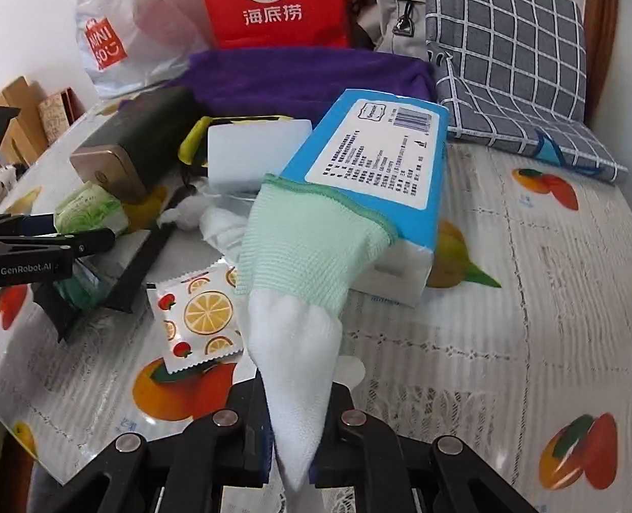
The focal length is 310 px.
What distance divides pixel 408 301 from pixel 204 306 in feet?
0.384

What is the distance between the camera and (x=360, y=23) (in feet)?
1.290

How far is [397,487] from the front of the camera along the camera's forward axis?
0.162 ft

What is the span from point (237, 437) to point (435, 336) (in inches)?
5.18

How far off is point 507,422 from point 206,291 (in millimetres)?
192

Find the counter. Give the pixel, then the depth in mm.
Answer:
(536, 288), 180 mm

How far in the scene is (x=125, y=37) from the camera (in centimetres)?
34.1

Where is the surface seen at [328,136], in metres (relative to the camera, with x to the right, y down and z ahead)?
(0.009, -0.076, 0.187)

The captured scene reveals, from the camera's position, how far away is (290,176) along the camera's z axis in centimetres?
16.4

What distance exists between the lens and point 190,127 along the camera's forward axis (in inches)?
11.35

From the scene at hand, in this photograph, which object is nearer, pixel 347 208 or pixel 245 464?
pixel 245 464

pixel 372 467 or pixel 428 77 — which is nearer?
pixel 372 467

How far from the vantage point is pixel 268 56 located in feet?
1.336

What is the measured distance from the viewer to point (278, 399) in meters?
0.079

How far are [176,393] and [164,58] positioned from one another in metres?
0.521

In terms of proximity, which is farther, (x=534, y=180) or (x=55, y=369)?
(x=534, y=180)

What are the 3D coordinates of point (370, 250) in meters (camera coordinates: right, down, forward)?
(0.023, -0.003, 0.129)

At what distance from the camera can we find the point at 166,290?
0.574 feet
